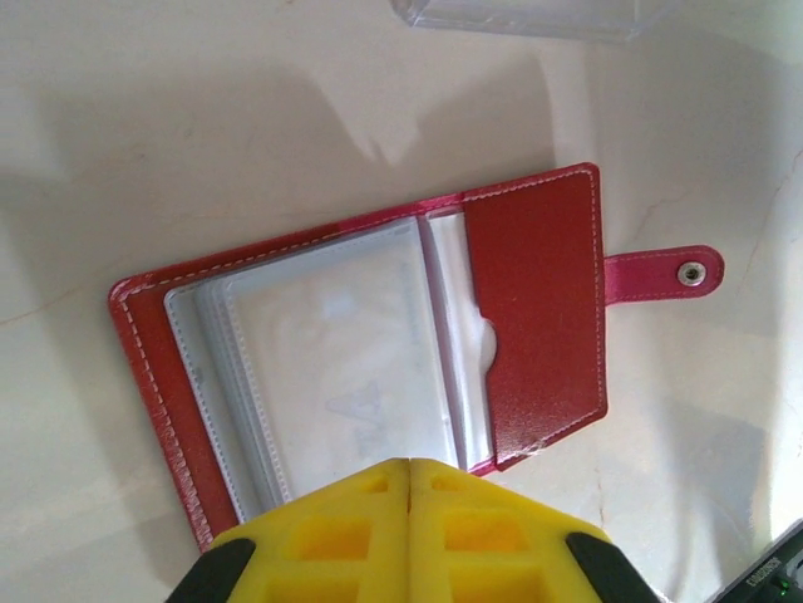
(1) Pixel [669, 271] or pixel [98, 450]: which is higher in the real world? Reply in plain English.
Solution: It's pixel [669, 271].
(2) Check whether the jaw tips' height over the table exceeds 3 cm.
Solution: Yes
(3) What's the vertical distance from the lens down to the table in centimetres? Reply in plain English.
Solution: The camera is at 12.8 cm.
